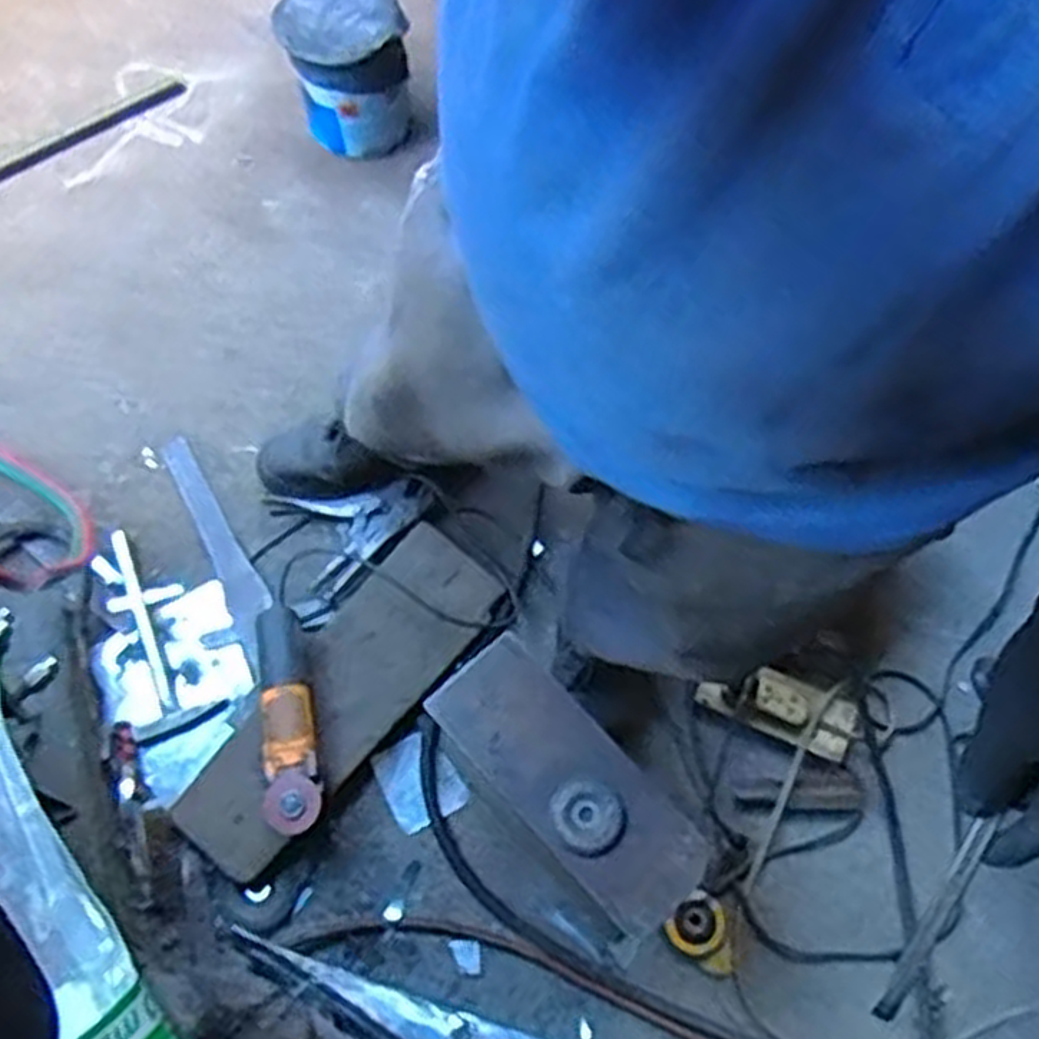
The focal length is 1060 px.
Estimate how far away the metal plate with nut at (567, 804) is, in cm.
109.8
